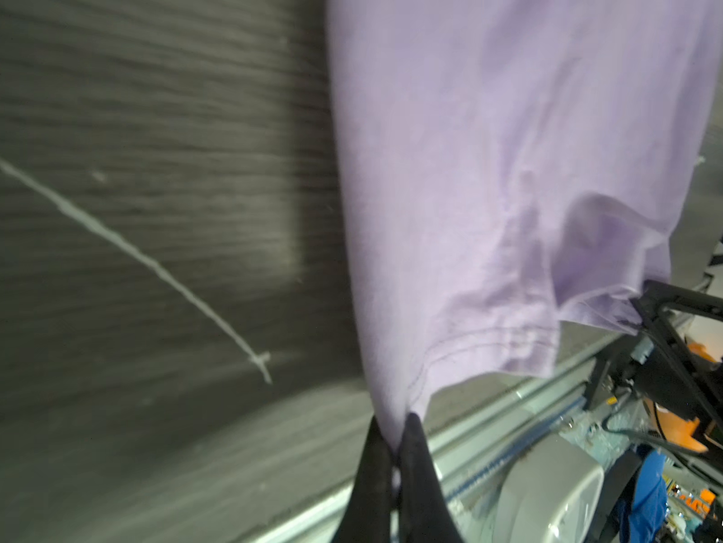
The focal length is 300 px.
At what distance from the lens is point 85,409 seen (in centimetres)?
7.9

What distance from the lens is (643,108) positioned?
128mm

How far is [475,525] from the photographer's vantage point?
0.241m

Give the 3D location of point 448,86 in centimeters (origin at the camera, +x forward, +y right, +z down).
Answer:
(7.6, 2.3, -4.5)

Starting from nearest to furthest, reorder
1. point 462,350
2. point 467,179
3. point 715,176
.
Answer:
point 467,179 < point 462,350 < point 715,176

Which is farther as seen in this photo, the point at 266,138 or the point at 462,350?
the point at 462,350

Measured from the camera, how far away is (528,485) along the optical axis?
218mm

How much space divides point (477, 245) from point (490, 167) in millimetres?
25

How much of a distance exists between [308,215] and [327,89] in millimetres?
30

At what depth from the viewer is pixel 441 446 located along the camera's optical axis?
0.569 ft

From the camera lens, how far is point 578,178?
11.9 centimetres

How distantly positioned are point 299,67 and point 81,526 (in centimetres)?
12.2

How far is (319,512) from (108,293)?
120 millimetres

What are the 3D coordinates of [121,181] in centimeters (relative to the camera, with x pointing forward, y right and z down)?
(6.5, -4.7, -1.7)

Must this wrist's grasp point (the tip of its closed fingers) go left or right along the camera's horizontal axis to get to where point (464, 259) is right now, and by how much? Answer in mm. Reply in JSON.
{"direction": "right", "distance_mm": 27}

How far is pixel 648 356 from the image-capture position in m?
0.306

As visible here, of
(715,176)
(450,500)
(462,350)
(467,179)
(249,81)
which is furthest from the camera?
(715,176)

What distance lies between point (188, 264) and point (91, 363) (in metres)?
0.028

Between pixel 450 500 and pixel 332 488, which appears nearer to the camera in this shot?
pixel 332 488

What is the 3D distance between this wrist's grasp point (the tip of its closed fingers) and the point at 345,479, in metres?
0.062

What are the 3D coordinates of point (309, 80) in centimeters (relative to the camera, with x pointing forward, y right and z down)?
(7.2, -1.2, -4.2)

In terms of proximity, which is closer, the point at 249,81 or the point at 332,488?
the point at 249,81

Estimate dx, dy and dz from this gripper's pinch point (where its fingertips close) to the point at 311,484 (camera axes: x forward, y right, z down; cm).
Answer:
(3.4, -2.9, 3.4)

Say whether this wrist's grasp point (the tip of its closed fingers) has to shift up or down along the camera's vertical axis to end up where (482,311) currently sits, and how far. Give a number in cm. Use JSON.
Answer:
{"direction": "up", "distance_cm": 3.3}

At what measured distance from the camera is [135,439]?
87mm

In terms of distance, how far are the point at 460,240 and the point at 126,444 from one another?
0.107 metres

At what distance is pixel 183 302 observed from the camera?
0.080 m
